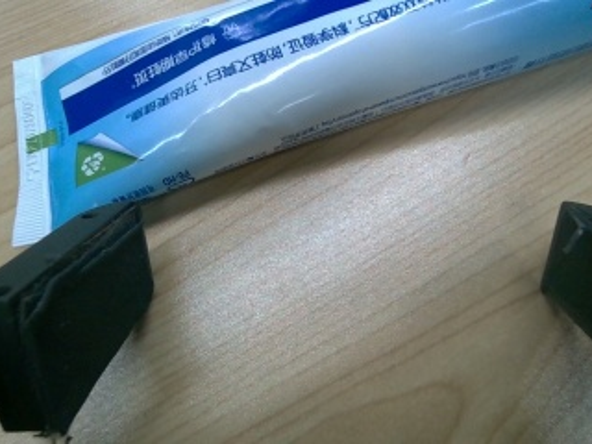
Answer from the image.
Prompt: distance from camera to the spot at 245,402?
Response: 88 mm

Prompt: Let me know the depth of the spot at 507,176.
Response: 106 mm

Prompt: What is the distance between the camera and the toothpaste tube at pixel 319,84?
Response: 93 mm

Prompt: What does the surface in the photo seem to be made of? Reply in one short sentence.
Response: It seems to be made of wood or a wood-look laminate.

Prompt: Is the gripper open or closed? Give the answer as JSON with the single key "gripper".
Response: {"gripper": "open"}

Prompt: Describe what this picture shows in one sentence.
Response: A blue and white toothpaste tube with Chinese writing lies on a light wood-grain surface, with two black gripper fingers spread apart in front of it.

